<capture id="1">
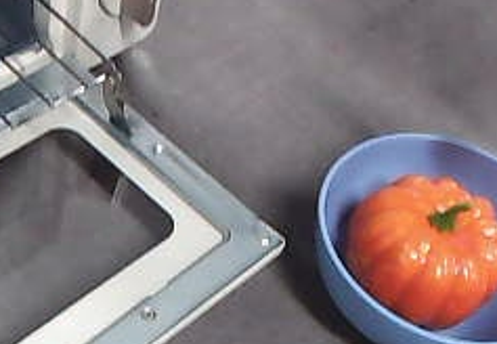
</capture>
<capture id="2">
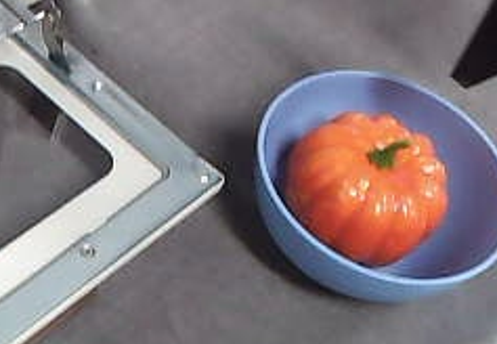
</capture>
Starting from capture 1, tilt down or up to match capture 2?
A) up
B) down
B
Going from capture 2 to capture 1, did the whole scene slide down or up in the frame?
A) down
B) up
A
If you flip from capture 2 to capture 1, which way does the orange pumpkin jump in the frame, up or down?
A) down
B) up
A
